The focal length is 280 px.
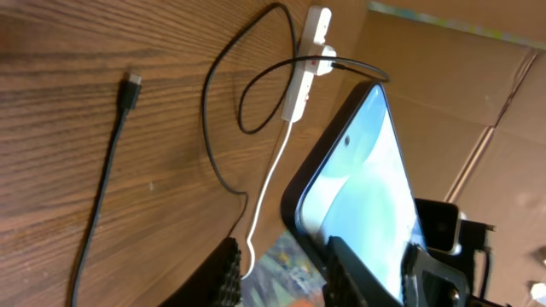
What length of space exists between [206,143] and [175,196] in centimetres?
7.3

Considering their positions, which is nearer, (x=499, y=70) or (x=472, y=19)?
(x=472, y=19)

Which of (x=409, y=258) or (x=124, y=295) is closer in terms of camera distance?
(x=409, y=258)

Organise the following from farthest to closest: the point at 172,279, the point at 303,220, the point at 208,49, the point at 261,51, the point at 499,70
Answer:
the point at 499,70 → the point at 172,279 → the point at 261,51 → the point at 208,49 → the point at 303,220

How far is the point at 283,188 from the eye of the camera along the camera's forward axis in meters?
0.76

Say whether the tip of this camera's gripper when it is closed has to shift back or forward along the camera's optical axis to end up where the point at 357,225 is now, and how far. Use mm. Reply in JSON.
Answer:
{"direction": "forward", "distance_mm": 23}

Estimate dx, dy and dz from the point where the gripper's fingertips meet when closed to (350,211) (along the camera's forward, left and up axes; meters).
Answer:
(0.017, -0.032, 0.010)

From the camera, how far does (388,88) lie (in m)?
0.84

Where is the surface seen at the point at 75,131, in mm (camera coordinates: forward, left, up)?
(193, 139, 16)

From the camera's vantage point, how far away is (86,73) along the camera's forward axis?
0.605 ft

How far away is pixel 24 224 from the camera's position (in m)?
0.19

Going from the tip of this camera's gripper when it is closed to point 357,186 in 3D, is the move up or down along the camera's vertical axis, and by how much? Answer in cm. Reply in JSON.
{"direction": "up", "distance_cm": 2.0}

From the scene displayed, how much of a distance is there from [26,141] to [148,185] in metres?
0.12

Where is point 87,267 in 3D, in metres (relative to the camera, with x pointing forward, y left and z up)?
(0.250, 0.170, -0.104)

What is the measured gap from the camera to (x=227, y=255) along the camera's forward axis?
0.07m

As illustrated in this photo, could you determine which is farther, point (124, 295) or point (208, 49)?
point (124, 295)

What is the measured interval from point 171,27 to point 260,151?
307 mm

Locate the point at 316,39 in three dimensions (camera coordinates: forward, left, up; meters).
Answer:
(0.474, -0.072, 0.196)

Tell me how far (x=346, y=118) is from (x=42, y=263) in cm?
24.9

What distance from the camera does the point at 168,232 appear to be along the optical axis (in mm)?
346

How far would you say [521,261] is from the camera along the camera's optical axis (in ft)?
2.56

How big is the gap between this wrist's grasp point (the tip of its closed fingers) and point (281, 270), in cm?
113.3

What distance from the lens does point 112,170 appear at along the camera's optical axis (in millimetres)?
234

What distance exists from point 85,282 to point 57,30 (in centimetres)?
22.0

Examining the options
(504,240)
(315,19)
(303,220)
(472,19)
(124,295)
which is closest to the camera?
(303,220)

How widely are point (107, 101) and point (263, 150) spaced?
1.110 ft

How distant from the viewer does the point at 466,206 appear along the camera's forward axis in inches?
32.08
